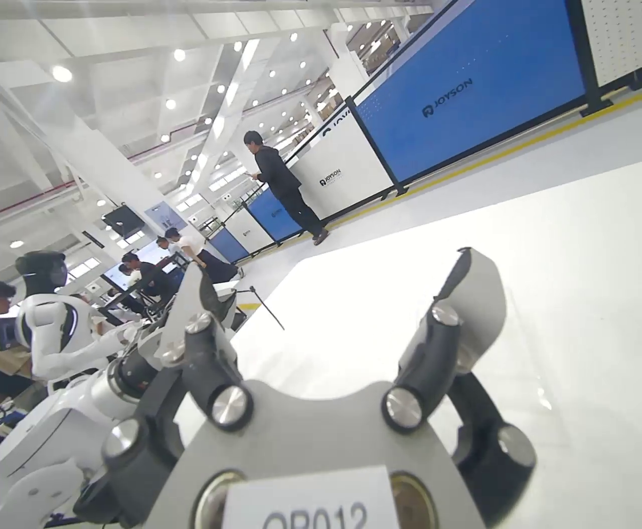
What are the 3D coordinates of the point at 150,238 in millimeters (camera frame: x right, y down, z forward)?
(-3509, -326, 4447)

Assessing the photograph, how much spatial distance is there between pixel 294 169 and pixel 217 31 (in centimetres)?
278.2

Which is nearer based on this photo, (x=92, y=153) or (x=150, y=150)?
(x=92, y=153)

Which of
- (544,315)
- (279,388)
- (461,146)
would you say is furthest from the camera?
(461,146)

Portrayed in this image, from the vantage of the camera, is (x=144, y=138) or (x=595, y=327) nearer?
(x=595, y=327)

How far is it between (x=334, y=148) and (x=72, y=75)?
12.796 feet

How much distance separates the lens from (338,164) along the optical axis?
271.1 centimetres

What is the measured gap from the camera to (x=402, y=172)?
241.9 cm

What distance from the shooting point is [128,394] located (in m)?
0.260

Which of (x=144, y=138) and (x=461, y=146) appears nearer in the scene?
(x=461, y=146)

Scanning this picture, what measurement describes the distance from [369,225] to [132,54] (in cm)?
401.7

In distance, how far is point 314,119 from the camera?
483.7 centimetres

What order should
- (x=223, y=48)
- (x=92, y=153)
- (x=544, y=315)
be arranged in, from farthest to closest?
(x=223, y=48) > (x=92, y=153) > (x=544, y=315)

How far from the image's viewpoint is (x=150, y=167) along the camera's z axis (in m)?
4.729

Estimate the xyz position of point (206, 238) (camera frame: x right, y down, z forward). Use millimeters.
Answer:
(-2474, -339, 4666)

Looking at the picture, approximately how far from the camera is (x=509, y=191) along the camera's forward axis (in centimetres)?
143.7

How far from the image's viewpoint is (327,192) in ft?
10.055

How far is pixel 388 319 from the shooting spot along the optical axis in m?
0.347

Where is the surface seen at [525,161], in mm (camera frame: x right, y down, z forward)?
(1355, -631, 1537)

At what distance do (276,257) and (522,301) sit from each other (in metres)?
3.599

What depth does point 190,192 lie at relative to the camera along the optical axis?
4947 mm

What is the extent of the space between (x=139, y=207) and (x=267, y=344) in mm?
5190

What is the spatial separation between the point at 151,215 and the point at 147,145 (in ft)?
5.003
